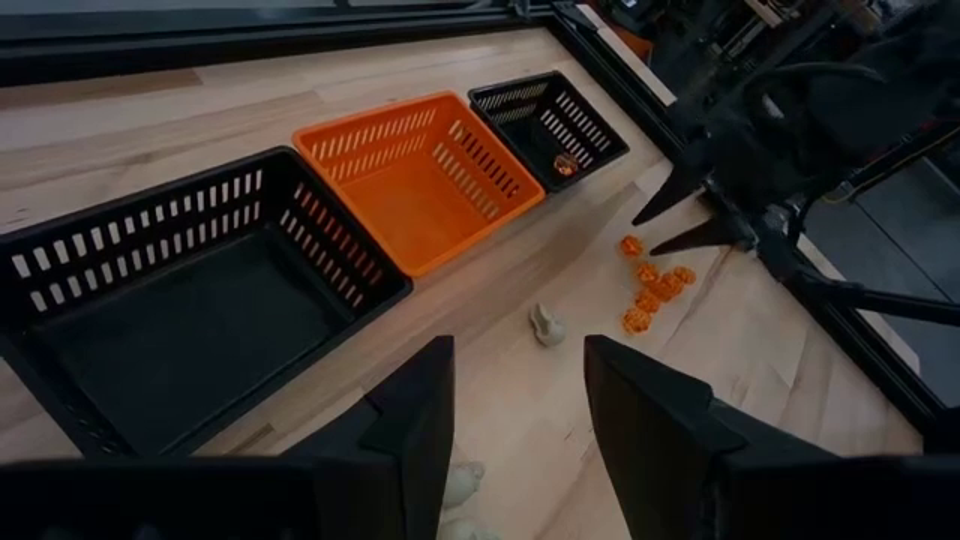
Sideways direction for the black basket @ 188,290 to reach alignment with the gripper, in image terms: right.
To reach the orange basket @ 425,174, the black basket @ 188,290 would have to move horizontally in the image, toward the right.
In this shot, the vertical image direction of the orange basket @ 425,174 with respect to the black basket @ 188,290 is up.
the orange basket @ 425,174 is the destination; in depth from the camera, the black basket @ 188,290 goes farther
